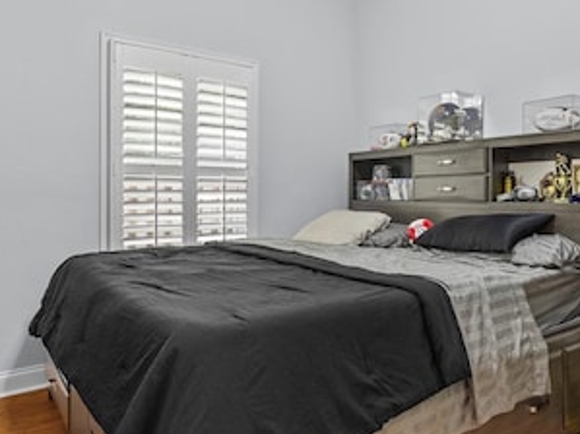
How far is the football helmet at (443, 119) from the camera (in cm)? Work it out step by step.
Endpoints: (445, 102), (445, 141)
True span ≈ 27.9 cm
Span in the image = 141 - 102 = 39 px
Focal length ≈ 510 px
Distance from the camera = focal length × true span / span in the image = 510 × 27.9 / 39 = 364.8 cm
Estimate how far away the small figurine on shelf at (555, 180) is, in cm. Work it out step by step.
Endpoints: (559, 152), (559, 202)
True span ≈ 28.7 cm
Span in the image = 202 - 152 = 50 px
Distance from the camera = focal length × true span / span in the image = 510 × 28.7 / 50 = 292.7 cm
